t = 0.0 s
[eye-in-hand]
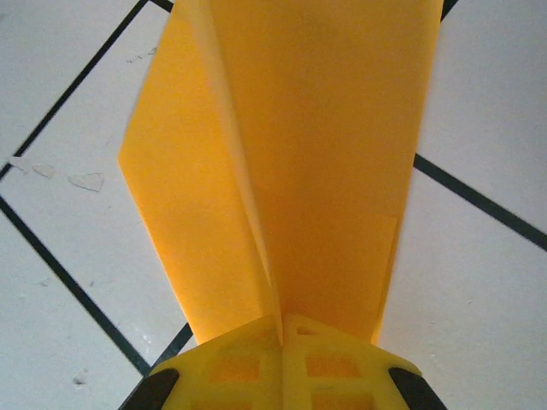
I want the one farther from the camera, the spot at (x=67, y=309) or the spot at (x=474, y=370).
The spot at (x=67, y=309)
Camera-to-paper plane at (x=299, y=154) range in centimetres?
Around 10.5cm
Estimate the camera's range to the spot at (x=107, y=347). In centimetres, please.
Around 10.8cm
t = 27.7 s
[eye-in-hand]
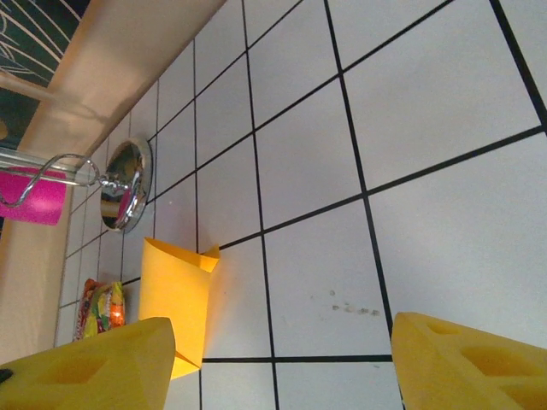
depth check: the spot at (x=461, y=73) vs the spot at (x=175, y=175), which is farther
The spot at (x=175, y=175)
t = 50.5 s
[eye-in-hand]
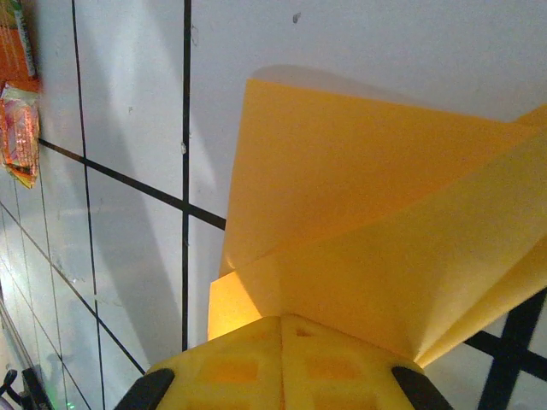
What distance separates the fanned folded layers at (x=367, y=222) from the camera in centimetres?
Around 7.2cm
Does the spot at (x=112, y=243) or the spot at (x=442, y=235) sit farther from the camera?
The spot at (x=112, y=243)
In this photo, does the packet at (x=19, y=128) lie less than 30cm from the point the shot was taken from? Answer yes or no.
Yes
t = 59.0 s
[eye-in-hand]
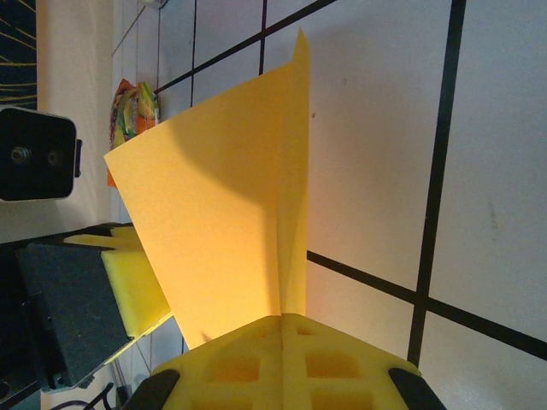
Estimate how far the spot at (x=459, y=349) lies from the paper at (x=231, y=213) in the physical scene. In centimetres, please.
Around 7.8cm
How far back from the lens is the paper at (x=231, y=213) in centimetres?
Around 11.7cm
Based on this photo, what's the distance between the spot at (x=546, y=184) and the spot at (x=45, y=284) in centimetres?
Around 16.3cm
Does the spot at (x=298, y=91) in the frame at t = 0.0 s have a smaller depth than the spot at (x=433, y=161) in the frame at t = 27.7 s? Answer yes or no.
Yes
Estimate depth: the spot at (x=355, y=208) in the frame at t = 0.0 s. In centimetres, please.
Around 9.8cm
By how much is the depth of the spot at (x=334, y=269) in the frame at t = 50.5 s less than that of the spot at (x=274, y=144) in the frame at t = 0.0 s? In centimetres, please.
2.9cm
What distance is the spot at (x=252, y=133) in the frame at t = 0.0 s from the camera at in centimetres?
Around 11.0cm
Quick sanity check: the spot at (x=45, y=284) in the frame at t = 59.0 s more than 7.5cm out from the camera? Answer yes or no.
Yes
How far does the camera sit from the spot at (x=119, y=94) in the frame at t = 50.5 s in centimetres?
Around 14.4cm
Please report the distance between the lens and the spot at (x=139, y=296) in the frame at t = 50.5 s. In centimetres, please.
Around 16.2cm
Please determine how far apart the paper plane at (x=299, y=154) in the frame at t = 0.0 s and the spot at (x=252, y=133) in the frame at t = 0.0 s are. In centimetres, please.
Around 1.7cm
